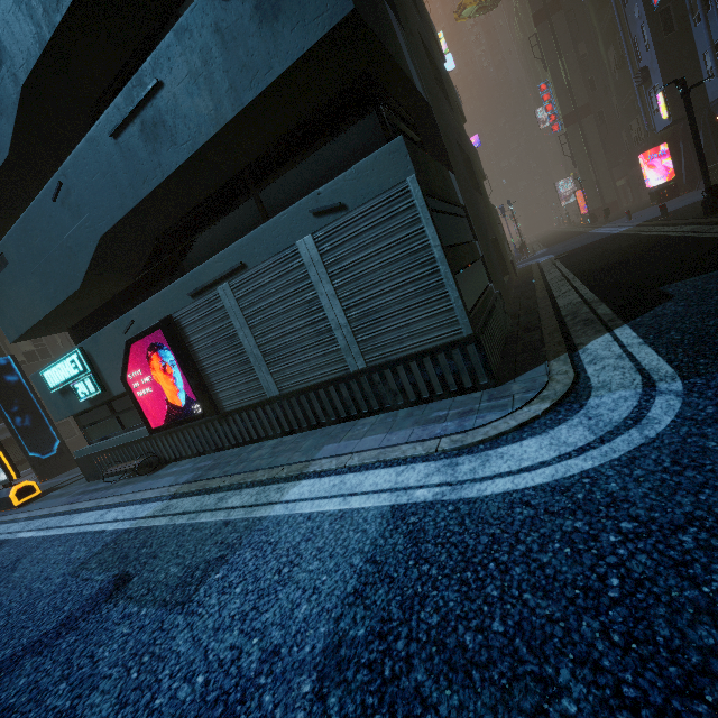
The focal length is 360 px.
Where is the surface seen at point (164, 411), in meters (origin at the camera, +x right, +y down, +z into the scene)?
(-4.46, 1.20, 8.23)

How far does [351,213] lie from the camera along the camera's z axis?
16.4ft

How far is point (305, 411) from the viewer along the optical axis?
6461 millimetres

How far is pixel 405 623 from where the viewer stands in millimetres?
2160

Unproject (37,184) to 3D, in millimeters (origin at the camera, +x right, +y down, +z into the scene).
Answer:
(-7960, -4320, 8891)

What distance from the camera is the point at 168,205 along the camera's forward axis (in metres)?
7.16

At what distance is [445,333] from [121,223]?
666 cm

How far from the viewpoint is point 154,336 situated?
24.8 ft

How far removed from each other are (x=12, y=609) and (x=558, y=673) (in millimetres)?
6312

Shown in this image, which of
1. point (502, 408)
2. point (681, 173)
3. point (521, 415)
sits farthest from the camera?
point (681, 173)

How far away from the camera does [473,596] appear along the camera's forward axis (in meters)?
2.15

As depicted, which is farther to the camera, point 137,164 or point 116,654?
point 137,164

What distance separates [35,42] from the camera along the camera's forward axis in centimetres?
636

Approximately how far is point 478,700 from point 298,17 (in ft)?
21.9

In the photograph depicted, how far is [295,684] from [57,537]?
7.22 meters

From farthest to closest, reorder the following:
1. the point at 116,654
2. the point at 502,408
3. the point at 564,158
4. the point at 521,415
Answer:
the point at 564,158
the point at 502,408
the point at 521,415
the point at 116,654

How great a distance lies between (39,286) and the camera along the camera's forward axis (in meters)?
8.66

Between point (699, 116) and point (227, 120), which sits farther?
point (699, 116)

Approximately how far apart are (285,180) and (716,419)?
22.6ft

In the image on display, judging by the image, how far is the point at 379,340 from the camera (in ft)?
17.8

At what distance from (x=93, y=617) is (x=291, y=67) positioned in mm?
6844

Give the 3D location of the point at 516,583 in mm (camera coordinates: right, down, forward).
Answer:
(927, 1323, 2111)
